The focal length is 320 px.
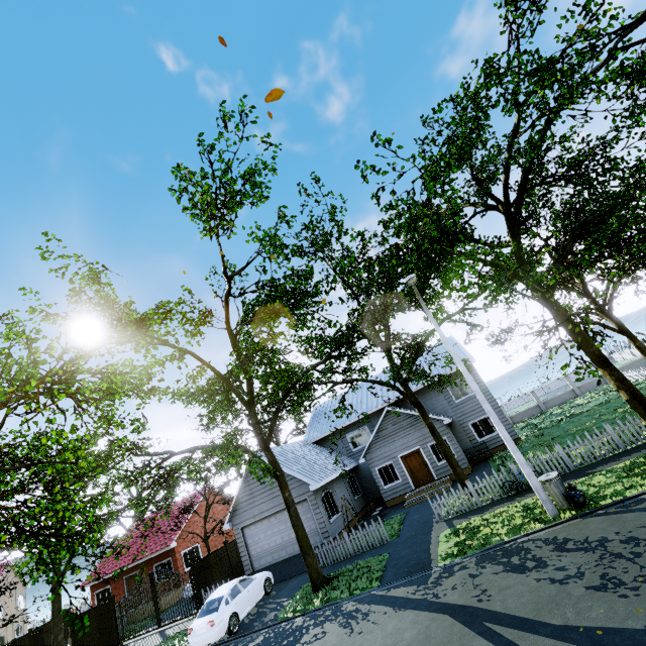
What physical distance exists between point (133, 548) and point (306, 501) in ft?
65.9

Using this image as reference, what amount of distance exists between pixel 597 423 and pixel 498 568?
554 inches

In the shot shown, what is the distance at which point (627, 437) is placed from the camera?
1371 cm

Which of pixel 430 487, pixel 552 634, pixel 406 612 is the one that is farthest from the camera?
pixel 430 487

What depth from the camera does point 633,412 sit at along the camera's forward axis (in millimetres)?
16953

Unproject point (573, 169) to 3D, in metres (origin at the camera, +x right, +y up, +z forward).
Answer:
(9.51, 5.83, 12.24)

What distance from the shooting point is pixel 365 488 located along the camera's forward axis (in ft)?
83.1

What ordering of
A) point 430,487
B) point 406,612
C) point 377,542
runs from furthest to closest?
point 430,487, point 377,542, point 406,612

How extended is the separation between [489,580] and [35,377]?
12007mm

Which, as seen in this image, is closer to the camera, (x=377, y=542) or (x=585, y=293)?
(x=377, y=542)

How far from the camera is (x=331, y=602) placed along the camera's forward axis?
11797mm

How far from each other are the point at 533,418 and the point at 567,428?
39.5 ft

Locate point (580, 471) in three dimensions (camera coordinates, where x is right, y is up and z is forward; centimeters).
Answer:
(1012, -584, 1267)

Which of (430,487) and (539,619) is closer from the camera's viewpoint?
(539,619)

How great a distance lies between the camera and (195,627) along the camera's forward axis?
42.5 feet

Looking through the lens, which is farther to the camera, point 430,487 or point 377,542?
point 430,487

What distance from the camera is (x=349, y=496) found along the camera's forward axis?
22719 mm

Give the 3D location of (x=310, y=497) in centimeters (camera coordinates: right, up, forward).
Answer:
(-74, -1016, 1884)

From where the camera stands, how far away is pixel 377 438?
22984 mm

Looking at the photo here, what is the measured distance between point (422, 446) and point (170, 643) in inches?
662

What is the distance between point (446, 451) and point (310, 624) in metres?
9.65

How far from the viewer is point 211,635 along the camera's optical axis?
41.3ft

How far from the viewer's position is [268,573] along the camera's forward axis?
1628 cm
